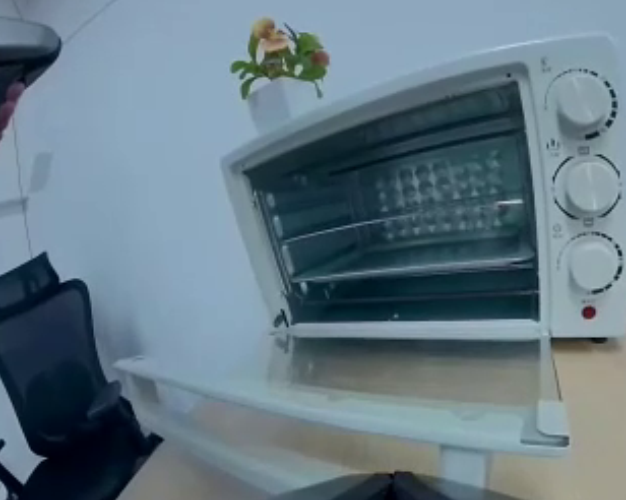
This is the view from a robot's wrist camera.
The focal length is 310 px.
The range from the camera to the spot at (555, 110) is 17.8 centimetres.
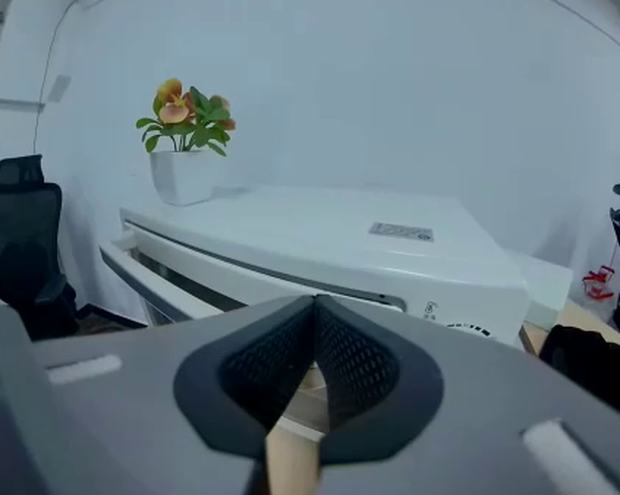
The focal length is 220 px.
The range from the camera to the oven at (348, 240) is 16.0 centimetres.
